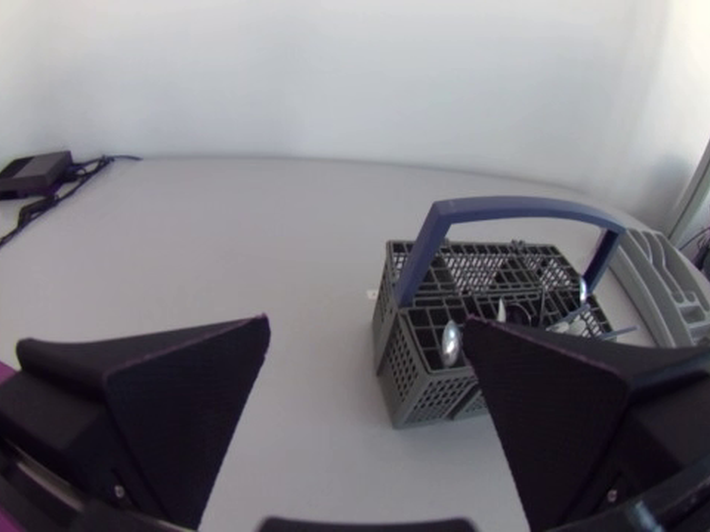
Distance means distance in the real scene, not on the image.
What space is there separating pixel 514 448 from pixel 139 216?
59.5cm

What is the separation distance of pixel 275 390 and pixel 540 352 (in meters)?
0.299

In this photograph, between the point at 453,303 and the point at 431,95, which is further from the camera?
the point at 431,95

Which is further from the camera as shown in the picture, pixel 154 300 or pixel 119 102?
pixel 119 102

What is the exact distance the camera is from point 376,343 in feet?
1.198

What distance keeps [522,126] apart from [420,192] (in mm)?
334

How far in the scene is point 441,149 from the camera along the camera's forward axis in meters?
0.719

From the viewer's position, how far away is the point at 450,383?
24.9 cm

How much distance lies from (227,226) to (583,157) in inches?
36.08

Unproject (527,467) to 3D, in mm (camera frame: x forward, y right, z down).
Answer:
(65, 42, 52)

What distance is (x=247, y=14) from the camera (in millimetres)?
471

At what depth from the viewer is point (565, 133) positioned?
700 mm

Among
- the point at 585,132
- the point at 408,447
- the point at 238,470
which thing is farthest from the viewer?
the point at 585,132

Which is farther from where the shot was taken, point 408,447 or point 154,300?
point 154,300

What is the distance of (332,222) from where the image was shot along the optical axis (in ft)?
1.759

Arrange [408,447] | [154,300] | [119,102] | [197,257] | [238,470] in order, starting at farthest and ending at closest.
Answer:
[119,102], [197,257], [154,300], [408,447], [238,470]

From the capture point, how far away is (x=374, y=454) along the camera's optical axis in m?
0.280

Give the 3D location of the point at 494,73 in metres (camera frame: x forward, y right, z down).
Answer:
(0.592, 0.302, -0.413)

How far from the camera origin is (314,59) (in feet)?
1.826

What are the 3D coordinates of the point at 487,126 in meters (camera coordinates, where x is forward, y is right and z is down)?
(0.681, 0.305, -0.319)

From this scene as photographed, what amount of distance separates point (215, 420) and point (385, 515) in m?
0.251

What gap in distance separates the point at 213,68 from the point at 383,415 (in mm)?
658

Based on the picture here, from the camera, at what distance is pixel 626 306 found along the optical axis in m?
0.459
